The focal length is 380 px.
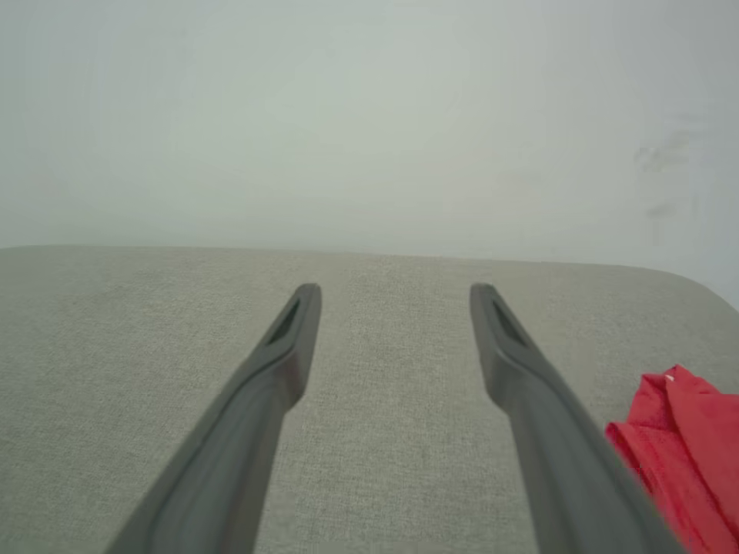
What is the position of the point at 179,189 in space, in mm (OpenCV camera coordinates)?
(-347, -161, 703)

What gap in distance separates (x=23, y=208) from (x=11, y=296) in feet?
1.551

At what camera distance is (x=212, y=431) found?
7.0 cm

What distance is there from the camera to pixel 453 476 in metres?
0.241

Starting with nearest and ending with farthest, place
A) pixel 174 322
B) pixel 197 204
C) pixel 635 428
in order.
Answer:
pixel 635 428 < pixel 174 322 < pixel 197 204

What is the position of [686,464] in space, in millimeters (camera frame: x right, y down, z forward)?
(190, 113, 209)

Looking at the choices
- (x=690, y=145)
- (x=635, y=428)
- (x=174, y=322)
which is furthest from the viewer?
(x=690, y=145)

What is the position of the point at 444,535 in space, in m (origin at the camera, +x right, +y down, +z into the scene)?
(0.044, 0.150, 0.215)

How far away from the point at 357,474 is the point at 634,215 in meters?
0.601

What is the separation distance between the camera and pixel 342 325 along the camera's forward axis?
14.54 inches

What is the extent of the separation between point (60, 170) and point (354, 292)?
2.243 ft

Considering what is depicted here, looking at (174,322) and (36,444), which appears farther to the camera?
(174,322)

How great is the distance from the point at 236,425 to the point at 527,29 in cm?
59.9

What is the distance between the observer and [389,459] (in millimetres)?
252

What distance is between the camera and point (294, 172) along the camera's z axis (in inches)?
25.50

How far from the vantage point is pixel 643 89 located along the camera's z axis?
0.492m

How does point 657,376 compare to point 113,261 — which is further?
point 113,261

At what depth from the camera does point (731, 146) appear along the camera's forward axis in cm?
50.4

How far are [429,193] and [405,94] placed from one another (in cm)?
15.8

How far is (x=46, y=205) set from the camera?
0.777 metres

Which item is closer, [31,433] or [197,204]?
[31,433]

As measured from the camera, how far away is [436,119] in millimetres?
564

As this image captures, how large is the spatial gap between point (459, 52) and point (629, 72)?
237 mm
